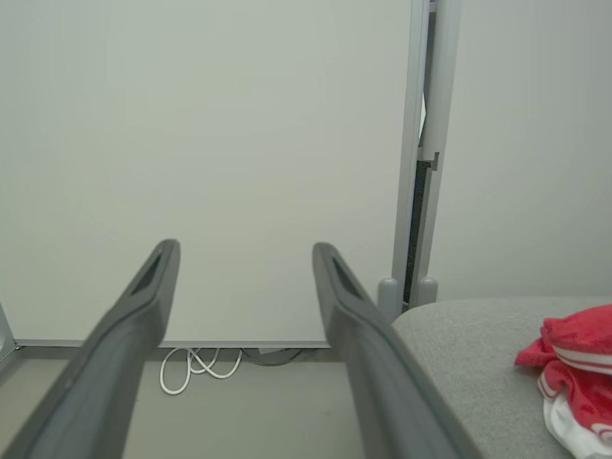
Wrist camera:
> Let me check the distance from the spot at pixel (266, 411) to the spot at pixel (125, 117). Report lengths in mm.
667 millimetres
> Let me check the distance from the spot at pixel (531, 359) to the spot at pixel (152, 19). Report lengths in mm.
706 millimetres
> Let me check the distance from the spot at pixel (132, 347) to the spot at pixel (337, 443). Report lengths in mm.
704 millimetres
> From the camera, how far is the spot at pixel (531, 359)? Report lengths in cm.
32.9 centimetres
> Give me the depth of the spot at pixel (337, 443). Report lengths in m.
0.650 metres
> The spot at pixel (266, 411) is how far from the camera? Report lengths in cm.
70.9 centimetres
